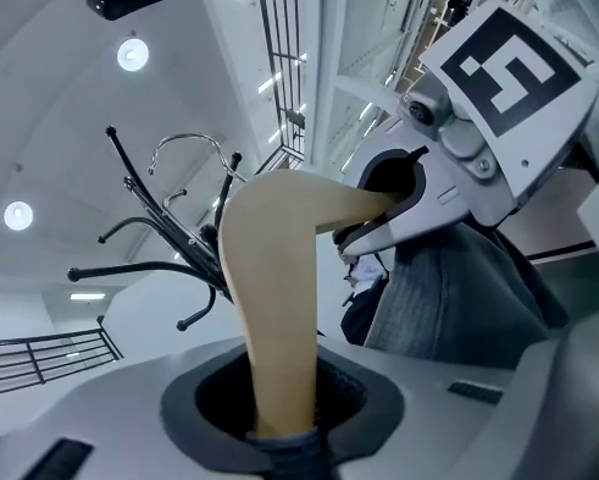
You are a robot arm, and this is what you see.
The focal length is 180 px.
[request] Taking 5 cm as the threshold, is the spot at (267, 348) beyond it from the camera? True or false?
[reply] true
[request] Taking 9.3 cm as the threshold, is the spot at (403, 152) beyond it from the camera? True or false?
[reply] true
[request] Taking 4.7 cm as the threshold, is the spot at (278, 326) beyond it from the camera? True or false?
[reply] true
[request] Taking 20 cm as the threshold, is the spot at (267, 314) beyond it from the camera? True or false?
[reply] false
